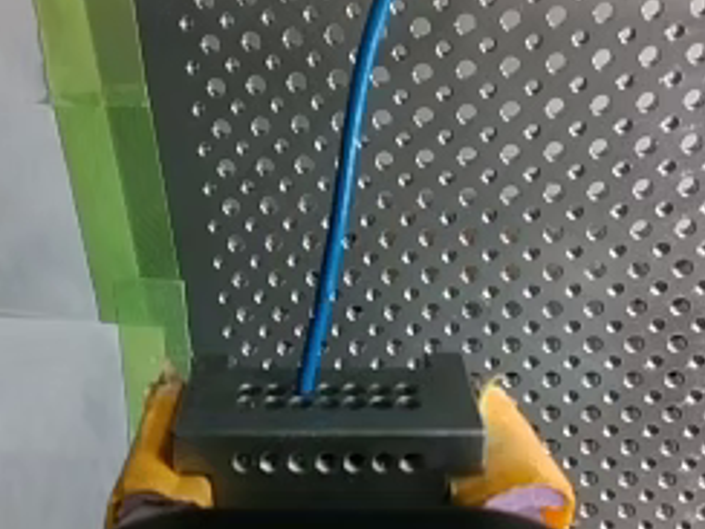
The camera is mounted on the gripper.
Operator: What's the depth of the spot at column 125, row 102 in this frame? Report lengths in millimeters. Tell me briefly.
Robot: Along the camera's viewing axis, the spot at column 125, row 102 is 431 millimeters out.
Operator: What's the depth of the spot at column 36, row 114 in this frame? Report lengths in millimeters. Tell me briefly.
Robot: Along the camera's viewing axis, the spot at column 36, row 114 is 438 millimeters out.
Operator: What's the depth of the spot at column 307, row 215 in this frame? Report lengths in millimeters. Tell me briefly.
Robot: Along the camera's viewing axis, the spot at column 307, row 215 is 441 millimeters out.
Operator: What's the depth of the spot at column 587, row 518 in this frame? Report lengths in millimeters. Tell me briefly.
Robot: Along the camera's viewing axis, the spot at column 587, row 518 is 486 millimeters out.
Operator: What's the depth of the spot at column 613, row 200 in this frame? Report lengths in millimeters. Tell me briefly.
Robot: Along the camera's viewing axis, the spot at column 613, row 200 is 422 millimeters out.
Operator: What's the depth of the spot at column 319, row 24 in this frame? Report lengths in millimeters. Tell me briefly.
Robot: Along the camera's viewing axis, the spot at column 319, row 24 is 408 millimeters out.
